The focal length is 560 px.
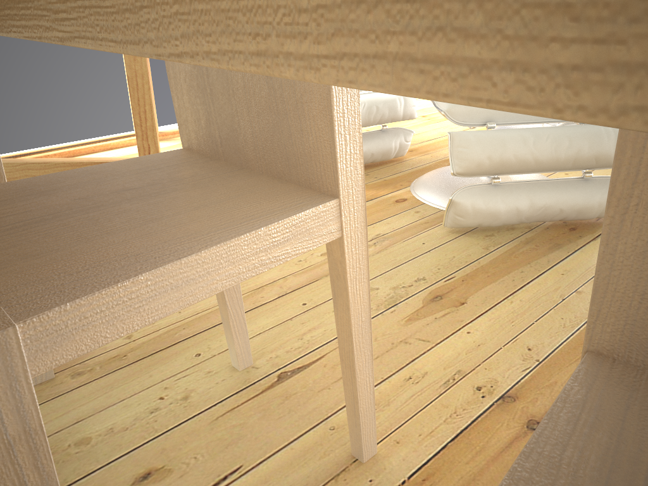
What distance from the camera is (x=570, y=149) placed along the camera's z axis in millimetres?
1556

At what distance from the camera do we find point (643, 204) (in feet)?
1.01

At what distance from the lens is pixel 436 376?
1037 mm

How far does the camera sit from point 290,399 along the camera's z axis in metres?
0.99

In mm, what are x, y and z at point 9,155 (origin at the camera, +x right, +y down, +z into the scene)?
(-1211, -270, 2161)

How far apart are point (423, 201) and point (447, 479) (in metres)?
1.19

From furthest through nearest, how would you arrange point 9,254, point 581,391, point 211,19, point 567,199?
point 567,199
point 9,254
point 581,391
point 211,19

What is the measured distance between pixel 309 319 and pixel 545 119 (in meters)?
0.95

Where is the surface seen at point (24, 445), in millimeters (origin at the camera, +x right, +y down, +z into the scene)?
(-232, 169, 434)

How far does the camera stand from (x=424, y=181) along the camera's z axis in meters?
2.01

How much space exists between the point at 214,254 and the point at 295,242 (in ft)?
0.36

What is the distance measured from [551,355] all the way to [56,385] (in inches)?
37.0

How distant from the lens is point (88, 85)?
2.05 m

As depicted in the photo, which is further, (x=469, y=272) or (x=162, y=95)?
(x=162, y=95)

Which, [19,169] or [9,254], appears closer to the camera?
[9,254]

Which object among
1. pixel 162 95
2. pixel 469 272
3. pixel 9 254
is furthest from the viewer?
pixel 162 95

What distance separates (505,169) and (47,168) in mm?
1683

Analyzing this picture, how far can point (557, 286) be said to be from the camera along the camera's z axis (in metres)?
1.34

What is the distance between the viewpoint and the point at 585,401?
1.04 feet

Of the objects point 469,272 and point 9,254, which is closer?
point 9,254

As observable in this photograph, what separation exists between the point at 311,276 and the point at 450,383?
50cm

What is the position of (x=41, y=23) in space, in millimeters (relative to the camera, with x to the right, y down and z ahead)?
(-195, -140, 388)

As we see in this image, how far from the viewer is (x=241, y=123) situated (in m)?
0.74
